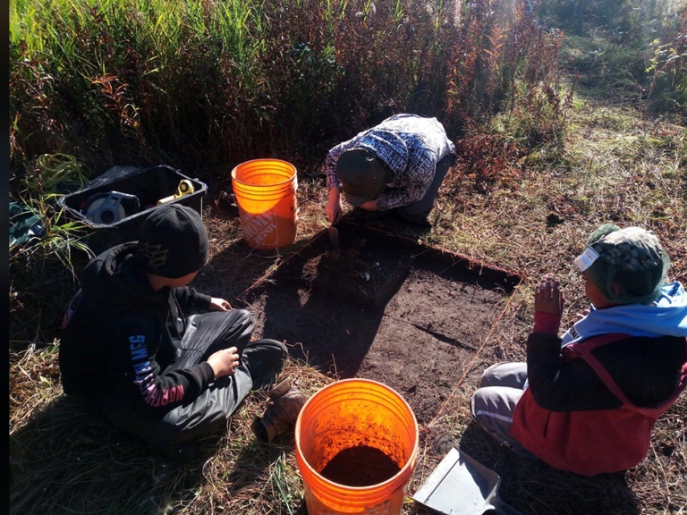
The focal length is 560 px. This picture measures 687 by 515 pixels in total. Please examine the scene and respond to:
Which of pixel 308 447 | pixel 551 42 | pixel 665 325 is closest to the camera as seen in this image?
pixel 665 325

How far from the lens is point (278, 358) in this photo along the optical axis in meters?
3.14

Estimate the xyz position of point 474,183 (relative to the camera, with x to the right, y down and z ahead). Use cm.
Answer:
(115, -65, 493)

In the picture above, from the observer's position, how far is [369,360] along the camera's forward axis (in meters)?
3.33

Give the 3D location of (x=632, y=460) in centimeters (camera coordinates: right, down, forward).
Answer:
(123, 86, 237)

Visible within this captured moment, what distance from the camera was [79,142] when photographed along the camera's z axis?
440cm

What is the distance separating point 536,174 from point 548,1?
5.02 meters

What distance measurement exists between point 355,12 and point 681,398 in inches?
172

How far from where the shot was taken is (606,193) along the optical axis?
4.78m

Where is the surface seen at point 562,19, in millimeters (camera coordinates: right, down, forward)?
(3296, -3592, 8446)

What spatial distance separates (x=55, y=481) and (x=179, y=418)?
62 centimetres

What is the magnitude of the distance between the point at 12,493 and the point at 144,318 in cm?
101

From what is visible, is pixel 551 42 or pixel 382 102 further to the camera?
pixel 551 42

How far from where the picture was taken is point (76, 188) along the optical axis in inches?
160

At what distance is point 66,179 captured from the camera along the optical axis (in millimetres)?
4056

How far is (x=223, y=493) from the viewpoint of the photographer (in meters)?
2.52

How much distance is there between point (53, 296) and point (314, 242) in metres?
1.76

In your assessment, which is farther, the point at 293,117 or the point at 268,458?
the point at 293,117

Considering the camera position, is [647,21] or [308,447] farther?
[647,21]

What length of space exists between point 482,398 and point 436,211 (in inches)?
83.0

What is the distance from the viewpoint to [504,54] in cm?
616

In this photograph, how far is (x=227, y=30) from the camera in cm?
480

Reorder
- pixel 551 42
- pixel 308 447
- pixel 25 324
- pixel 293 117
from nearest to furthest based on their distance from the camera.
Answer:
pixel 308 447 < pixel 25 324 < pixel 293 117 < pixel 551 42
